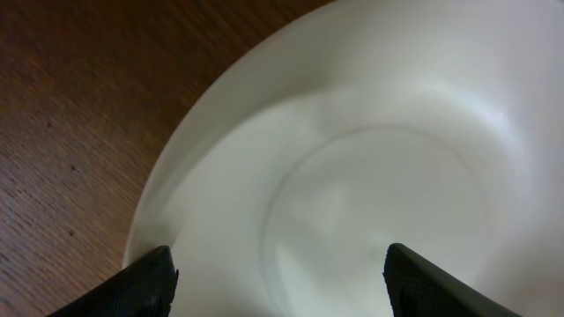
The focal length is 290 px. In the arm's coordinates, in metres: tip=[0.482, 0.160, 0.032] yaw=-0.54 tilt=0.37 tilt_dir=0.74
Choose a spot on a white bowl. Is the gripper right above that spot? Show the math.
White bowl: pixel (371, 139)
Going straight down, the gripper lands at: (272, 222)
Offset right in the image ≈ 0.046 m
Offset up in the image ≈ 0.039 m
Image right, in the arm's axes = (cos(yaw), sin(yaw)) = (cos(-0.54), sin(-0.54)) = (0.858, -0.514)
Image up, in the arm's axes = (-sin(yaw), cos(yaw)) = (0.514, 0.858)
Move = offset right × image right + offset up × image up = 0.046 × (0.858, -0.514) + 0.039 × (0.514, 0.858) = (0.060, 0.010) m
New position = tip + move = (0.482, 0.160) + (0.060, 0.010) = (0.542, 0.170) m
Distance to move = √(0.060² + 0.010²) = 0.061 m
Lined up (within 0.02 m)? 0.061 ≥ 0.02, so no
